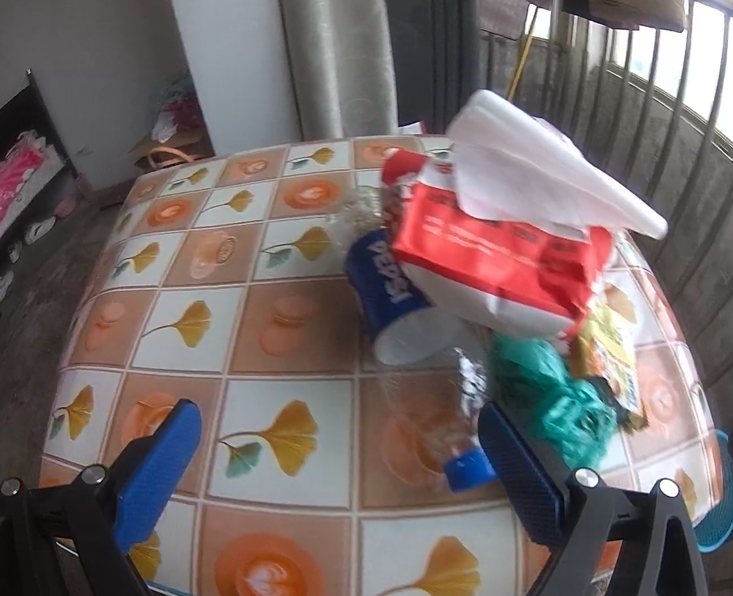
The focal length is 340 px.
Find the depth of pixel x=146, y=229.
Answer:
~36.5 centimetres.
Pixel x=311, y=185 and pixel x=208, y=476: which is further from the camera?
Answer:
Pixel x=311, y=185.
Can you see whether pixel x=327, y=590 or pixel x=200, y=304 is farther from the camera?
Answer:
Pixel x=200, y=304.
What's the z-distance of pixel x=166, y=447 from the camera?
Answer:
~7.7 centimetres.
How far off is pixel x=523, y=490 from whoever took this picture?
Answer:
~7.5 centimetres.
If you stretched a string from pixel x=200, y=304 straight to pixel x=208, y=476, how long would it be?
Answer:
~15.6 centimetres.
